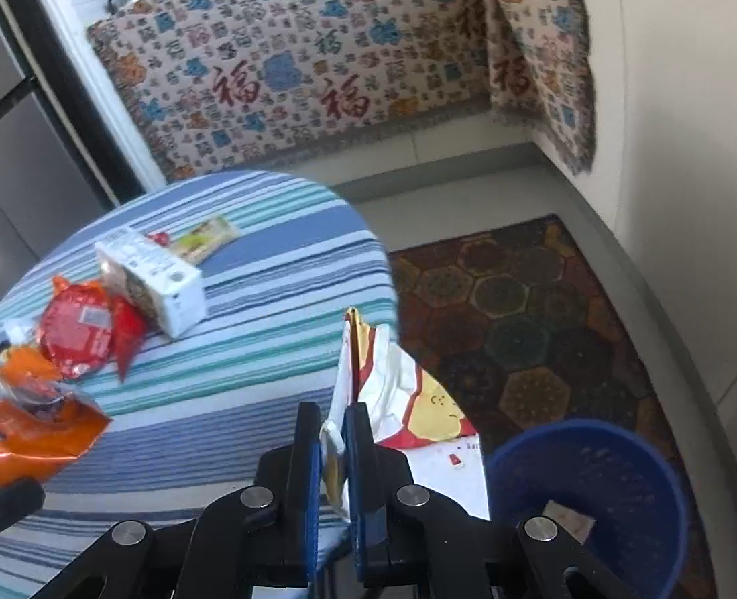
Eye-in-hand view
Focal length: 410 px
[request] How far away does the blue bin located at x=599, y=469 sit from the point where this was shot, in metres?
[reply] 0.400 metres
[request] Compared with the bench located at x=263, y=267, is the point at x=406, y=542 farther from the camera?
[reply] nope
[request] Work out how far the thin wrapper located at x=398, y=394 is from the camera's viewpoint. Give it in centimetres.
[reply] 13.3 centimetres
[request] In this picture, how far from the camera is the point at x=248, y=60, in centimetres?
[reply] 80.7 centimetres
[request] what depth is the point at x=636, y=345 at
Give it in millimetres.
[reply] 656 millimetres
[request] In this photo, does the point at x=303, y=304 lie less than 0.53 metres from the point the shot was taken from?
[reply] yep
